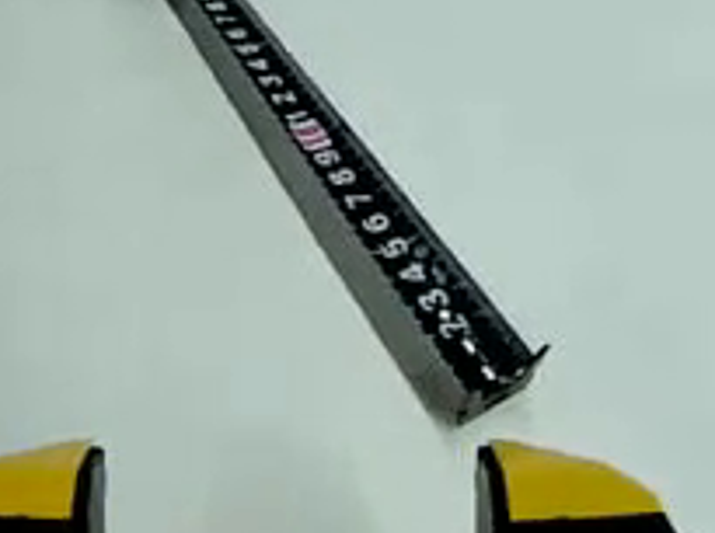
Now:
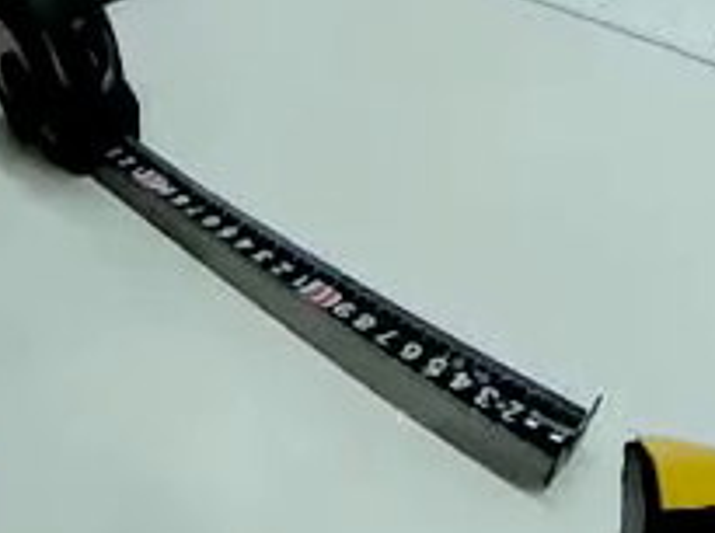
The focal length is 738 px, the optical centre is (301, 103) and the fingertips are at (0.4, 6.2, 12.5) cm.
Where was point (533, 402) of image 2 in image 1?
[481, 324]
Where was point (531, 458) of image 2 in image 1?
[448, 385]
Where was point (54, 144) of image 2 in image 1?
out of view
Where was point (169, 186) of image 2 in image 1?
out of view
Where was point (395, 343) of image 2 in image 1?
[363, 209]
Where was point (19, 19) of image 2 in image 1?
out of view
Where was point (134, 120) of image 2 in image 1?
out of view
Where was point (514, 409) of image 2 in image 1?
[457, 324]
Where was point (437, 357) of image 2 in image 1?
[401, 237]
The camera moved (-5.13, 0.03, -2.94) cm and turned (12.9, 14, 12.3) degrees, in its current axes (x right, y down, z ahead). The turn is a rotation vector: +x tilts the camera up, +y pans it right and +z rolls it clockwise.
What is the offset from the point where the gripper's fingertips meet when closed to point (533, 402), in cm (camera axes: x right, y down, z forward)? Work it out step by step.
Same point in image 1: (481, 324)
Lens distortion: too large to triangulate
Depth ≈ 20.1 cm
Right of the camera ≈ 7.0 cm
Down from the camera ≈ 9.0 cm
Offset = (right, down, depth) - fingertips = (7.0, 9.0, 20.1) - (0.4, 6.2, 12.5) = (6.6, 2.8, 7.6) cm
Would closing now pinch that exact spot? no
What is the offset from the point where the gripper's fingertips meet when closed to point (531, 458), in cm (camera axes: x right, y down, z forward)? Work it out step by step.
Same point in image 1: (448, 385)
Lens distortion: too large to triangulate
Depth ≈ 18.7 cm
Right of the camera ≈ 6.6 cm
Down from the camera ≈ 10.2 cm
Offset = (right, down, depth) - fingertips = (6.6, 10.2, 18.7) - (0.4, 6.2, 12.5) = (6.2, 4.0, 6.2) cm
Would closing now pinch that exact spot? no
